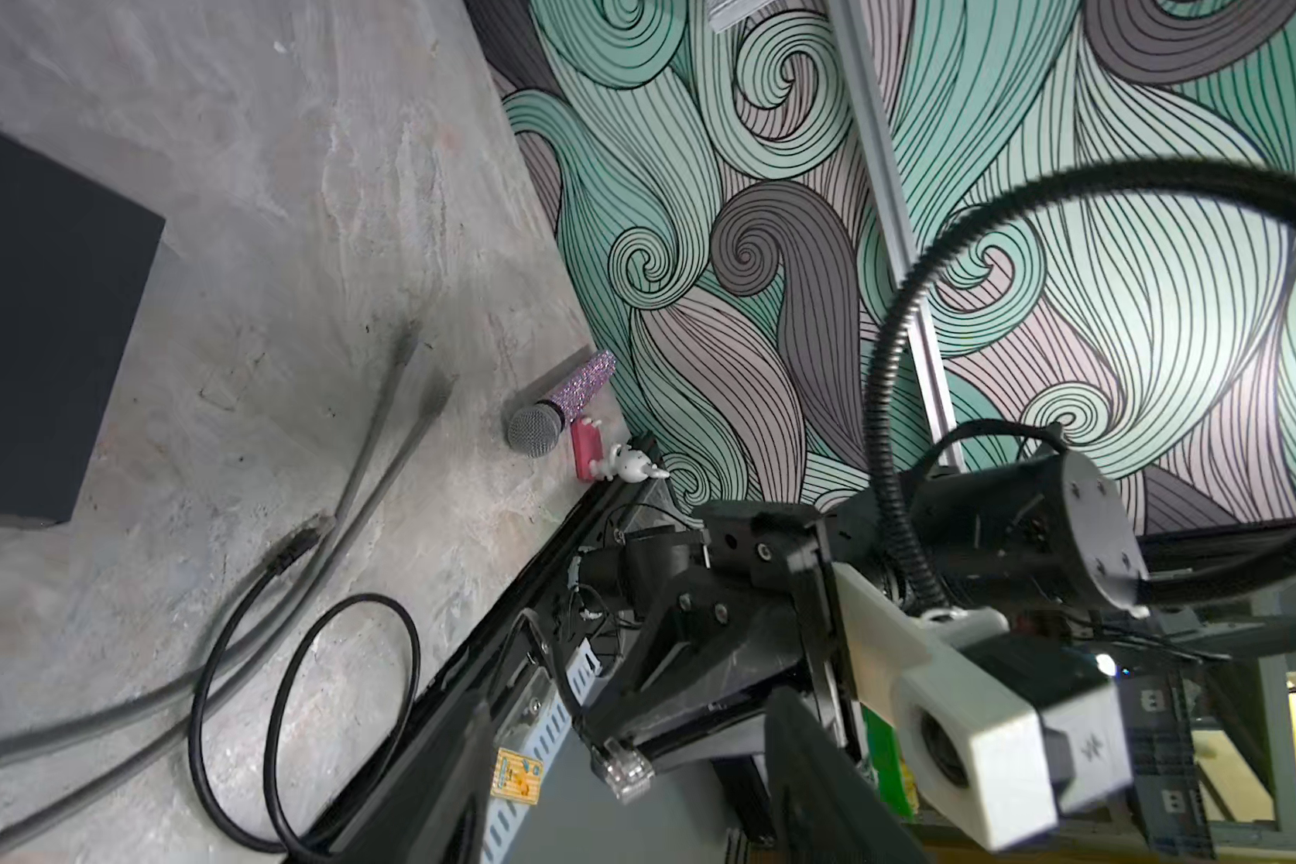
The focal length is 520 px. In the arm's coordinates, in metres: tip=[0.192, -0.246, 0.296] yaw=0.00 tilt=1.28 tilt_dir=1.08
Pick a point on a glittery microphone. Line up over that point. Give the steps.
Glittery microphone: pixel (533, 433)
Spot straight below the gripper: (48, 740)
Offset right in the image ≈ 0.247 m
Offset up in the image ≈ 0.249 m
Image right, in the arm's axes = (cos(yaw), sin(yaw)) = (cos(0.00), sin(0.00)) = (1.000, 0.000)
Image up, in the arm's axes = (-sin(yaw), cos(yaw)) = (0.000, 1.000)
Move = offset right × image right + offset up × image up = 0.247 × (1.000, 0.000) + 0.249 × (0.000, 1.000) = (0.247, 0.249) m
New position = tip + move = (0.192, -0.246) + (0.247, 0.249) = (0.439, 0.003) m
Length of the move = √(0.247² + 0.249²) = 0.351 m
Already lined up (within 0.02 m)? 0.351 ≥ 0.02, so no
